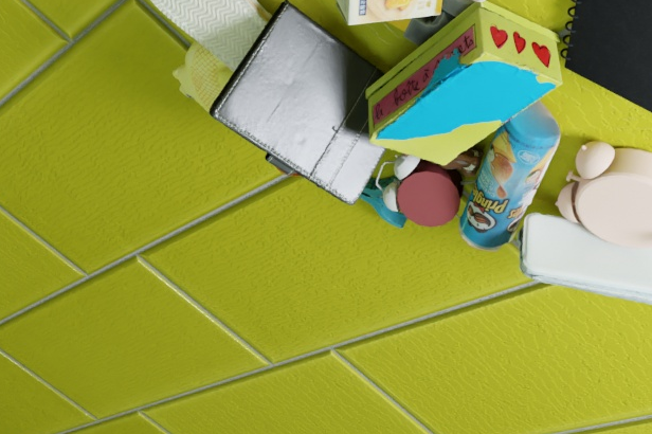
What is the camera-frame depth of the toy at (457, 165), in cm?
123.9
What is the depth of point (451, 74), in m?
1.07
